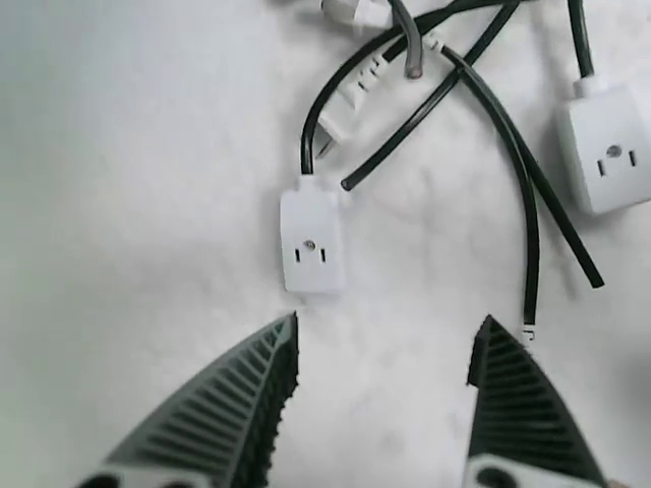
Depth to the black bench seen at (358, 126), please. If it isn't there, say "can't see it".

can't see it

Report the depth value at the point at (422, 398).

24.3 centimeters.

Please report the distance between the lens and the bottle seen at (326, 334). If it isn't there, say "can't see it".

can't see it

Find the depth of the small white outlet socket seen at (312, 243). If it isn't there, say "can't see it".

21.9 centimeters.

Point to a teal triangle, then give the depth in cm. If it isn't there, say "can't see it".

can't see it

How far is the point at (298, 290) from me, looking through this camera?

22.5 centimeters.

